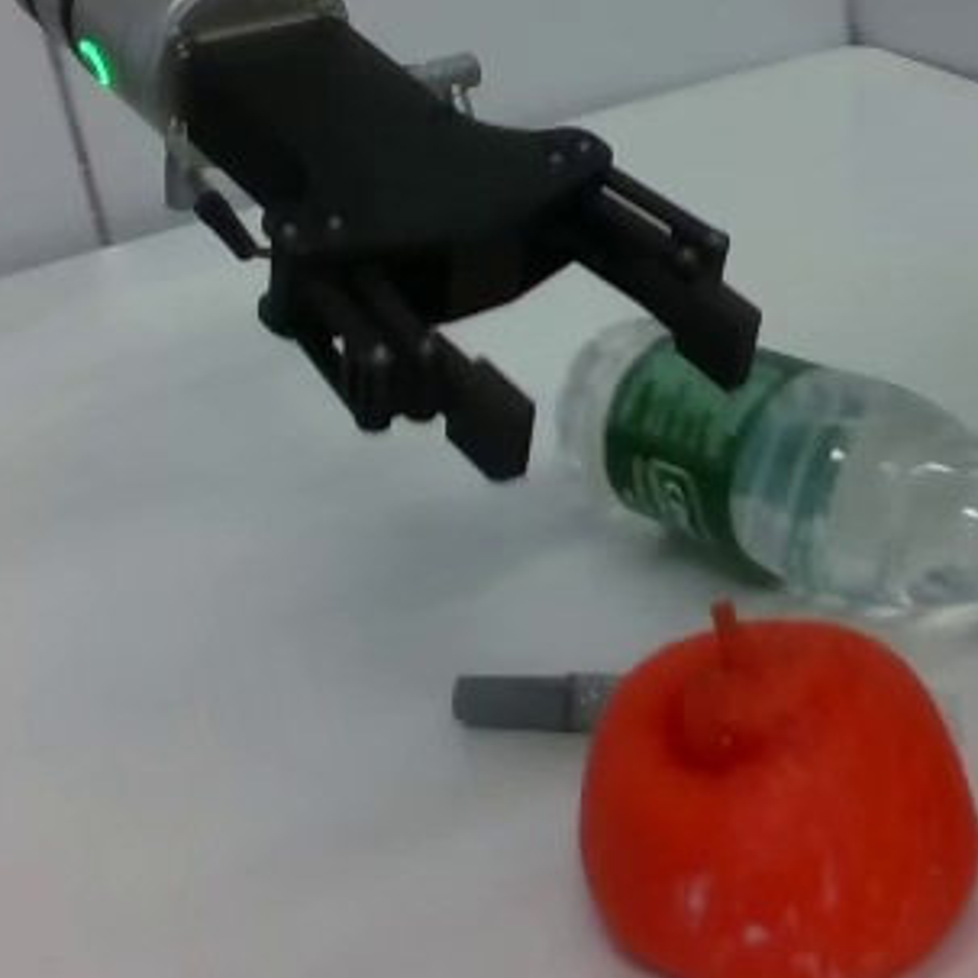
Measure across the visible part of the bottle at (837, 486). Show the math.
Real span: about 6.0 cm
Opposite edges: (807, 593), (868, 379)
Apparent span = sqrt((868 - 807)^2 + (593 - 379)^2) = 223 px
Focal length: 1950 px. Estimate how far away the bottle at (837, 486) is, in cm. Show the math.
Depth = focal length * real span / apparent span = 1950 * 6.0 / 223 = 52.5 cm
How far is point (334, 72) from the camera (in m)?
0.454
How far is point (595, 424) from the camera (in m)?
0.572
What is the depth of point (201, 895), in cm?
46.7
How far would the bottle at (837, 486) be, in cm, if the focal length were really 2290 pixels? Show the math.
Depth = focal length * real span / apparent span = 2290 * 6.0 / 223 = 61.6 cm
